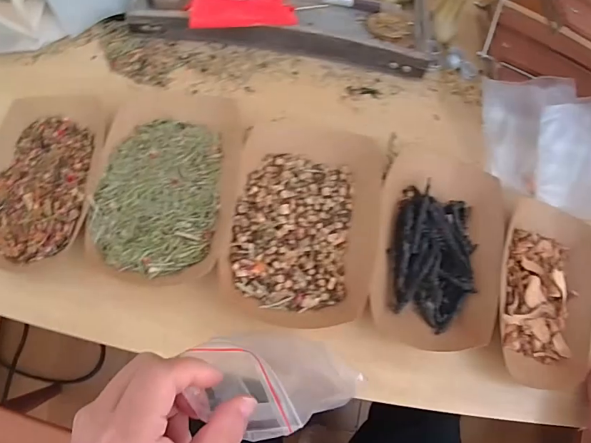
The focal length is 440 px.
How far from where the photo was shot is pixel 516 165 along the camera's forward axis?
0.412 metres

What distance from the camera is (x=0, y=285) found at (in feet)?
1.079

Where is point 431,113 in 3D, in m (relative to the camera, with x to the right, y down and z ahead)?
(0.142, -0.115, 0.437)

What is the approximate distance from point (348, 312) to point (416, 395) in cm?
10.0

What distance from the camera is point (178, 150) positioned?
379mm

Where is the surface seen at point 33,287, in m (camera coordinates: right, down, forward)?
(-0.226, 0.052, 0.330)

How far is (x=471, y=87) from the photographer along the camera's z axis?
0.455 m

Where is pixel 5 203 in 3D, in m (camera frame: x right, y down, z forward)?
(-0.257, -0.025, 0.333)

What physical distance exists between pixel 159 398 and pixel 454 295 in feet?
0.887

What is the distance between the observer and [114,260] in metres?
0.327

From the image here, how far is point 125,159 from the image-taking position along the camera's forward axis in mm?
362

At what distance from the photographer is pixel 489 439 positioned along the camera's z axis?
1130 mm

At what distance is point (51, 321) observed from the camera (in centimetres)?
33.0

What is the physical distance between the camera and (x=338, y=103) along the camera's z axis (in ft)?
1.401
